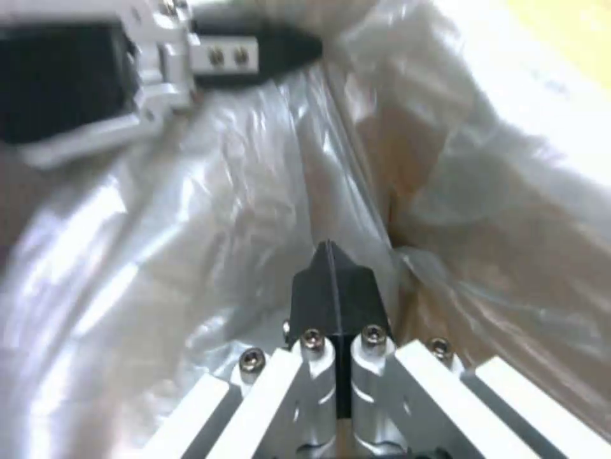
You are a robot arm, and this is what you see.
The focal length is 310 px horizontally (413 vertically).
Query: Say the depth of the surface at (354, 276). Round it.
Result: 5 inches
